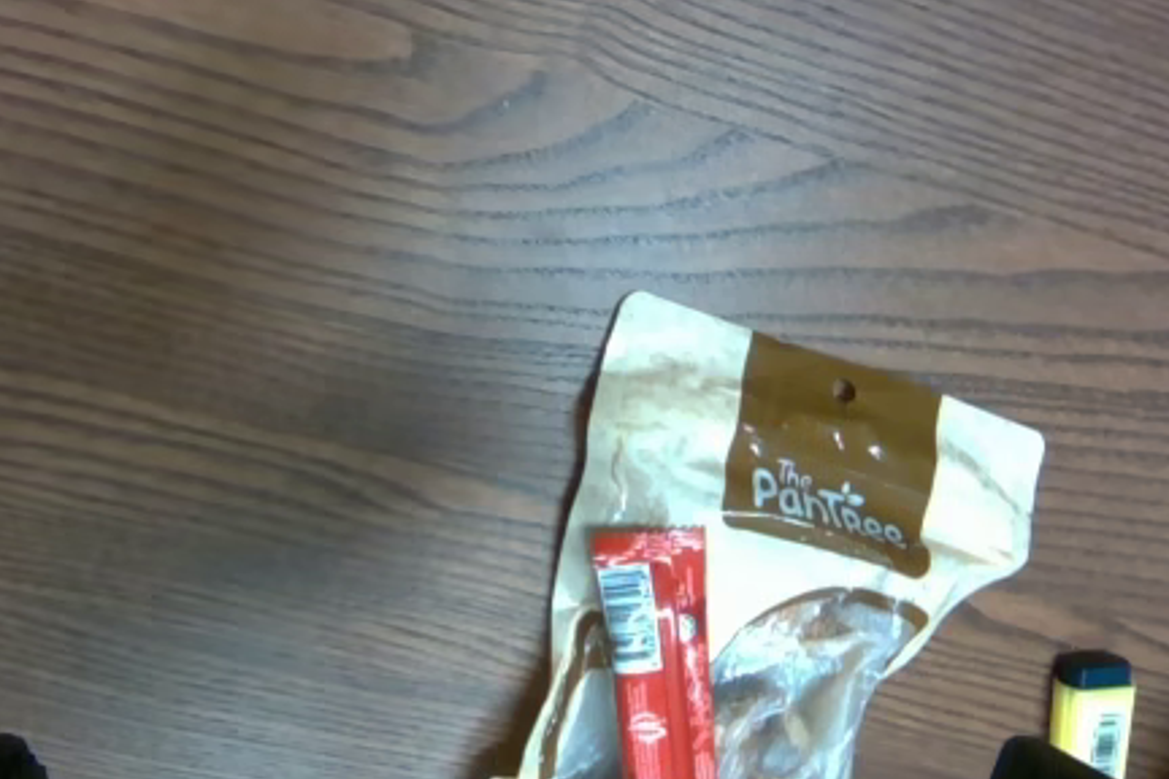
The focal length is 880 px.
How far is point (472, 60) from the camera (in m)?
0.250
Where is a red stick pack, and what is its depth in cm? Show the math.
Position in the image: (650, 566)
Edge pixels: (624, 742), (713, 736)
Apparent span = sqrt((713 - 624)**2 + (742 - 736)**2) = 89 px
True span ~ 2.7 cm
Depth = focal length * true span / apparent span = 880 * 2.7 / 89 = 26.7 cm
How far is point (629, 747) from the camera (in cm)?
26.7
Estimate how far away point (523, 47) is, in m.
0.251
